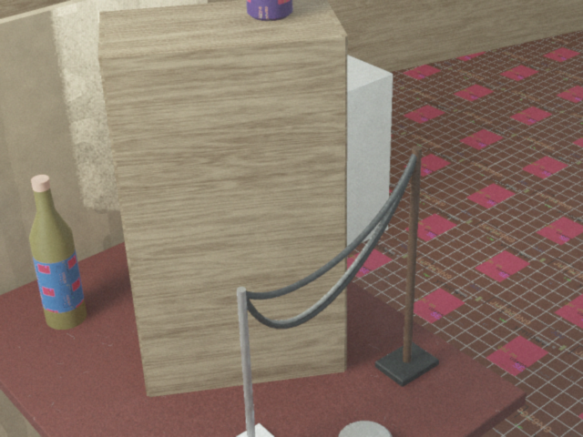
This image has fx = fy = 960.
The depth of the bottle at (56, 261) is 1.70 m.
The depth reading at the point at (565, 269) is 3.01 m.
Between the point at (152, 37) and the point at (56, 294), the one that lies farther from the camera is the point at (56, 294).
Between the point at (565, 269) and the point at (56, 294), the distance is 1.81 m.
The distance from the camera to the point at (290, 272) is 1.53 m.
